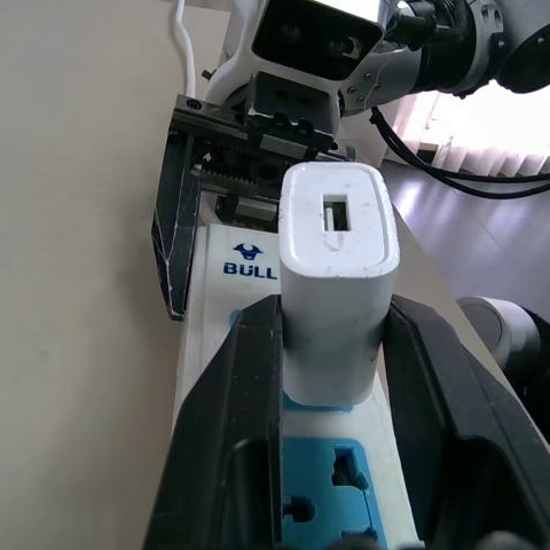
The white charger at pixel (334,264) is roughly 22 mm across.
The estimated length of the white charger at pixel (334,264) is 58 mm.
